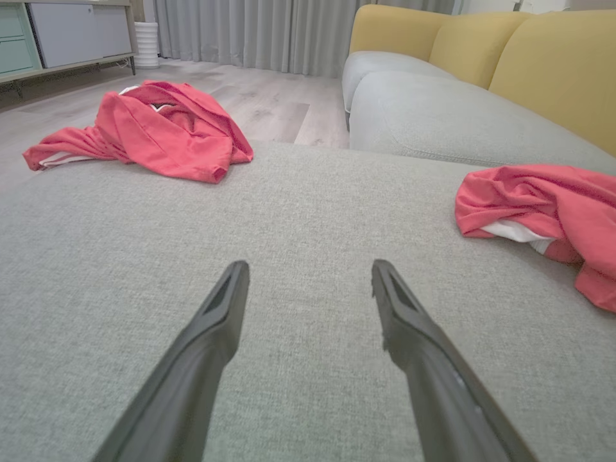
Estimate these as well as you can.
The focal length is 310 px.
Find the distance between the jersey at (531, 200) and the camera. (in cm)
The camera is 23.2 cm from the jersey at (531, 200).
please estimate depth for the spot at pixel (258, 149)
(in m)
I'd estimate 0.401 m.
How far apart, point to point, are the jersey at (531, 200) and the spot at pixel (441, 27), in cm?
Somewhere around 270.3 cm.
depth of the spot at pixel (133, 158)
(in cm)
Somewhere near 31.7 cm.
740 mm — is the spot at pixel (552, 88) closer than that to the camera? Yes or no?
no
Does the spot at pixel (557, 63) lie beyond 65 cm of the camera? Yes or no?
yes
